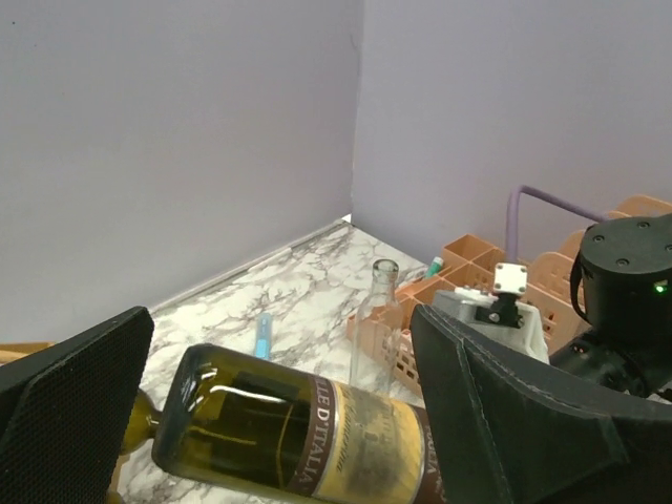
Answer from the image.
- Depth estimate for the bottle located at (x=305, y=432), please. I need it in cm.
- Estimated at 24.0 cm.
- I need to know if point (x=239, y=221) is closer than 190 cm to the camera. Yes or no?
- yes
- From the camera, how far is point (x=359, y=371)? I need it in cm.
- It's roughly 60.9 cm from the lens.
